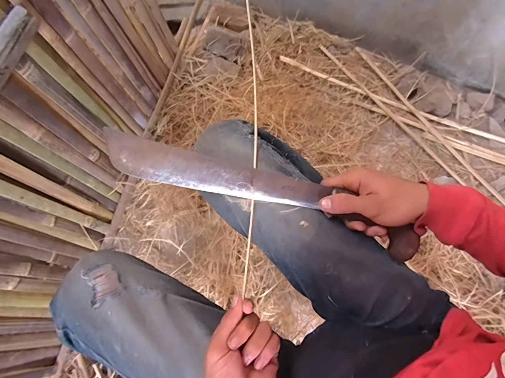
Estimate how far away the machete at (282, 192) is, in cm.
37.5
